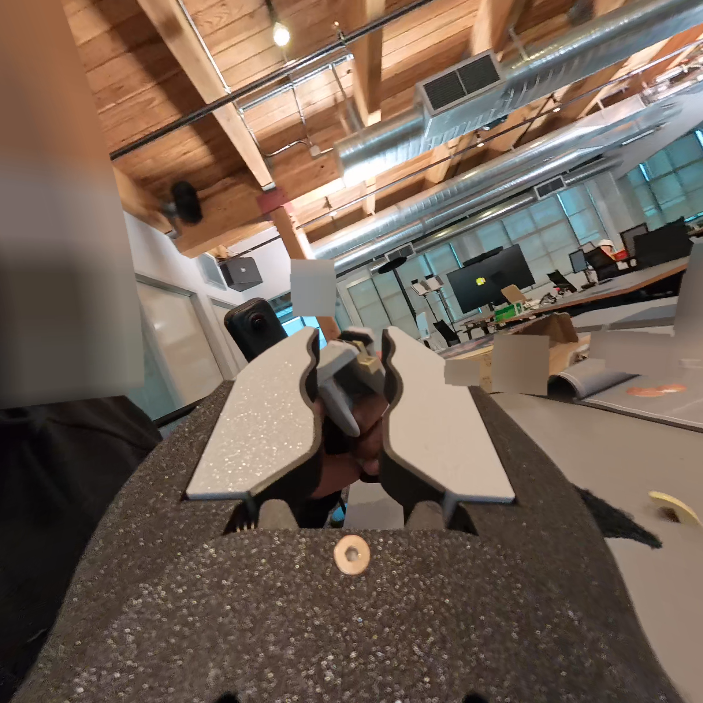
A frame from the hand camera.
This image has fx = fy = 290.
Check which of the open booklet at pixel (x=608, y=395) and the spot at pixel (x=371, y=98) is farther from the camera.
spot at pixel (x=371, y=98)
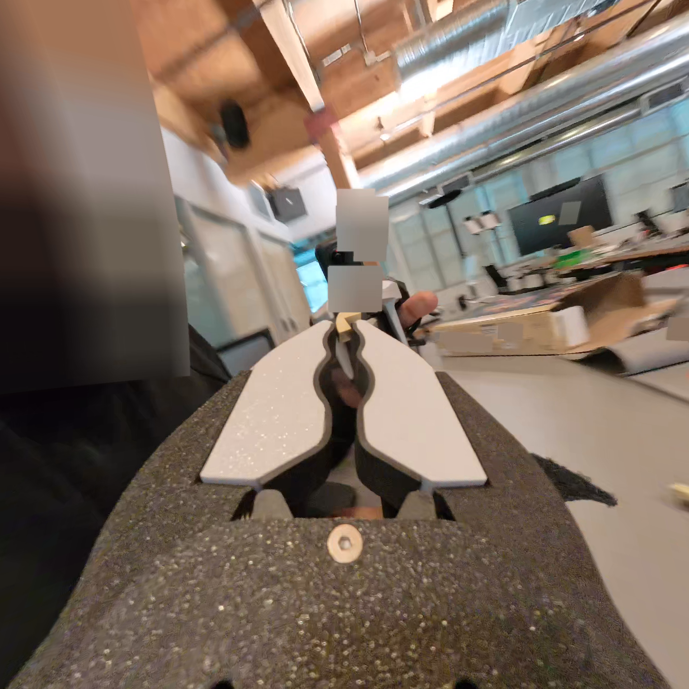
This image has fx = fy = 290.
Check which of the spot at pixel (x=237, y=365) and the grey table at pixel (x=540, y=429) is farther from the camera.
spot at pixel (x=237, y=365)
